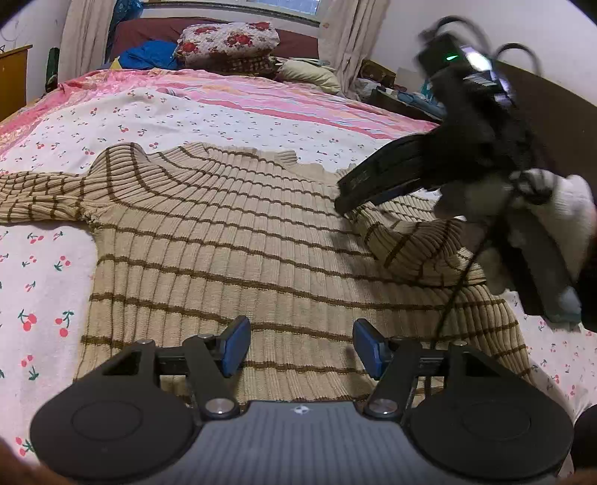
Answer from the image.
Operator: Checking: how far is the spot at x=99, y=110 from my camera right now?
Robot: About 34.2cm.
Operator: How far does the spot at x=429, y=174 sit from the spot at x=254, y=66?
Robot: About 170.9cm.
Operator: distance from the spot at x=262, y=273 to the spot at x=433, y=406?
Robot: About 14.3cm.
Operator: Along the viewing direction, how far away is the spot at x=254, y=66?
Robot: About 138.8cm.
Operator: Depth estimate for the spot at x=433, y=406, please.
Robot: About 5.5cm.
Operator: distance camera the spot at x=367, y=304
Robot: About 19.8cm.
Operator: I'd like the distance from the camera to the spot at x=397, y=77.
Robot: About 189.1cm.
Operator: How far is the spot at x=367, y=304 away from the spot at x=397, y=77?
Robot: About 244.2cm.
